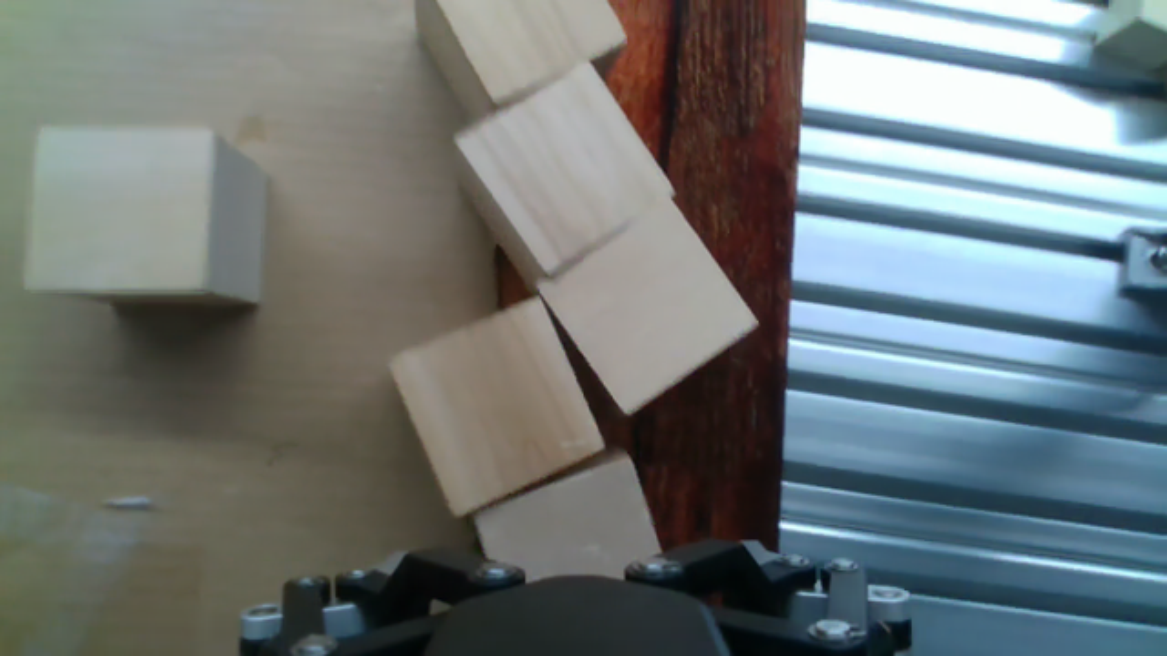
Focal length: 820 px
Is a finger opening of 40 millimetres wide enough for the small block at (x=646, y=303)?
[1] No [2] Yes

[1]

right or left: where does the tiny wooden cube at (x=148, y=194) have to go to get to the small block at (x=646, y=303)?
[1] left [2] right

[2]

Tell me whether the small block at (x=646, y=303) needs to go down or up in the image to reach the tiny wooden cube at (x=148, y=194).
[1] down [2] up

[2]

